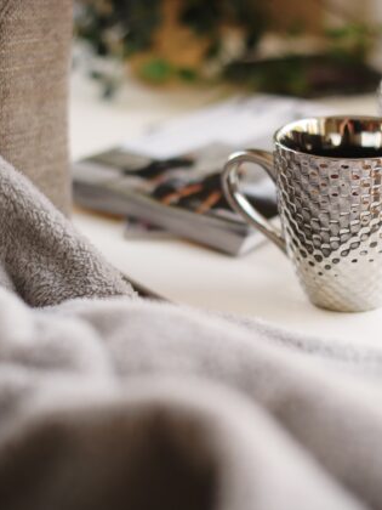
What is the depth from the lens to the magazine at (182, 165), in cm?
68.7
